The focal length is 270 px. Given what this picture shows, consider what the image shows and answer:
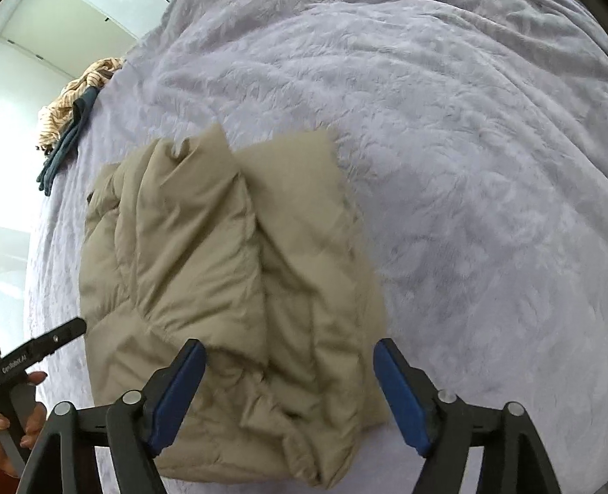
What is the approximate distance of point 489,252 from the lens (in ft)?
0.580

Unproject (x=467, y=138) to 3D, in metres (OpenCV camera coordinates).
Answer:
(0.160, -0.110, 0.211)

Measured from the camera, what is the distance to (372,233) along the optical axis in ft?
0.717

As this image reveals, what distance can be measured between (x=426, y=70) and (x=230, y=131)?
28.1 centimetres

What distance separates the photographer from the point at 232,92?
378 millimetres

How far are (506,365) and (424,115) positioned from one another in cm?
24.3

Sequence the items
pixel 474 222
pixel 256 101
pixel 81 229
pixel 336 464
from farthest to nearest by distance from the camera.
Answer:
pixel 81 229 > pixel 256 101 > pixel 474 222 > pixel 336 464

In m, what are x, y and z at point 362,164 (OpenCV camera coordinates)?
(0.055, -0.078, 0.241)

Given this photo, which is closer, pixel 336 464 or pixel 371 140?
pixel 336 464

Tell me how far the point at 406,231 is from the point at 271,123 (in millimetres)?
219

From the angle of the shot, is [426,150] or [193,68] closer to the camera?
[426,150]

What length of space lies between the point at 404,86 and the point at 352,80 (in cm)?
6.7

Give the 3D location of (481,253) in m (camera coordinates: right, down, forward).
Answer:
(0.142, 0.002, 0.179)

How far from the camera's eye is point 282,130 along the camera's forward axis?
30.0 cm

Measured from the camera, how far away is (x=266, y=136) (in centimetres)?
31.4

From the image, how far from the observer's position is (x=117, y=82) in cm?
61.0

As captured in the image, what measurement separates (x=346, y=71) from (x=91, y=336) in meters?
0.413

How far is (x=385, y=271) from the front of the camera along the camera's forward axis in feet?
0.670

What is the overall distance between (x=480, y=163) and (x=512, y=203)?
4.7 cm

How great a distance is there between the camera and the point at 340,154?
25.5 cm

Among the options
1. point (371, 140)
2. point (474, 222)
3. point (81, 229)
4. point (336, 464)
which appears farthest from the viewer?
point (81, 229)

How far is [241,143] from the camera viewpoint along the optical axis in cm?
33.7
